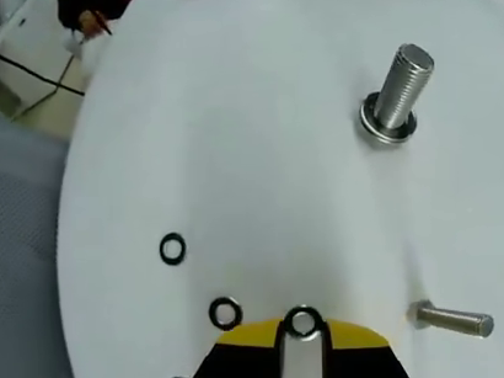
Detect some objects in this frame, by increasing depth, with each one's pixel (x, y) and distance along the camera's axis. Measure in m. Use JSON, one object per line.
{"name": "silver metal bolt", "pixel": [424, 314], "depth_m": 0.114}
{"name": "silver metal bolt", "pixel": [387, 115], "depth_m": 0.129}

